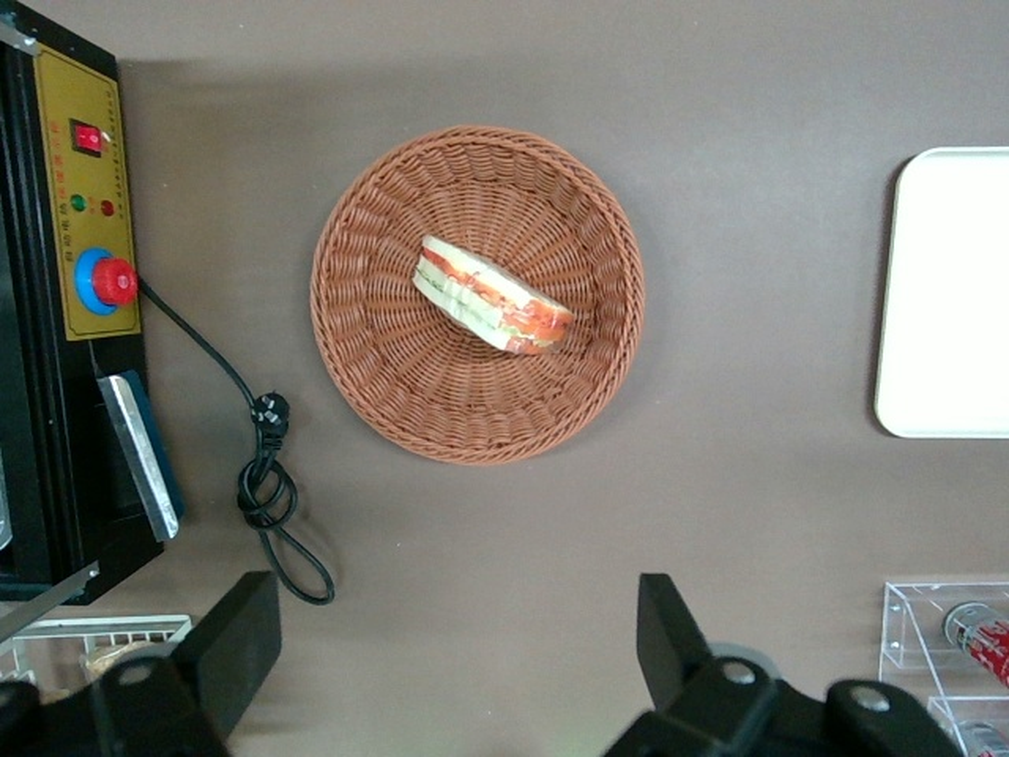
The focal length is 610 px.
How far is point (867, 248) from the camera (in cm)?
56.5
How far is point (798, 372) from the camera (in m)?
0.586
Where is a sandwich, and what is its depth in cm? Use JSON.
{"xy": [489, 297], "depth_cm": 47.6}
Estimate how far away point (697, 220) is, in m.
0.568
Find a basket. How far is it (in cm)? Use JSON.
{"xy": [394, 363], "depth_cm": 58.7}
